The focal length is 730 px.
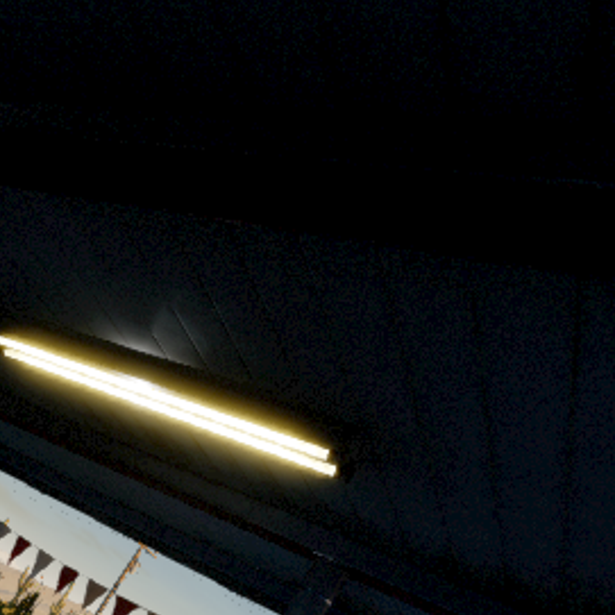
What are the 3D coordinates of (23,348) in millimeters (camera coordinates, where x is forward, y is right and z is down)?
(4982, -2026, 300)

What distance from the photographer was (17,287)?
470cm

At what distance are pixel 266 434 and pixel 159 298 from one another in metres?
0.93

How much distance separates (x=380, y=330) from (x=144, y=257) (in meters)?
1.24

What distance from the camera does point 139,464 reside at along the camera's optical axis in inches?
244

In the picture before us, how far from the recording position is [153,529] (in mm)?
8473

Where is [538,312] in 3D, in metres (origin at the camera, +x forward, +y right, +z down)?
(2.52, 0.73, 0.05)

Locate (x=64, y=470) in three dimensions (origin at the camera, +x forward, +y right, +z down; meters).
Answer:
(9.03, -3.22, 2.16)

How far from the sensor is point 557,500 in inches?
132

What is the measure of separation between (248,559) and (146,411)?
299cm

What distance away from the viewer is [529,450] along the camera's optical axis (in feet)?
10.4

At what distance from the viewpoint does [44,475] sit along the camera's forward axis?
9.52 metres

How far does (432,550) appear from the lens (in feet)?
15.1

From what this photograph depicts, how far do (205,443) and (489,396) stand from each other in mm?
2743

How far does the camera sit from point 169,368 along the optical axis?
4.41 metres

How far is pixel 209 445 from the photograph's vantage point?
17.1ft
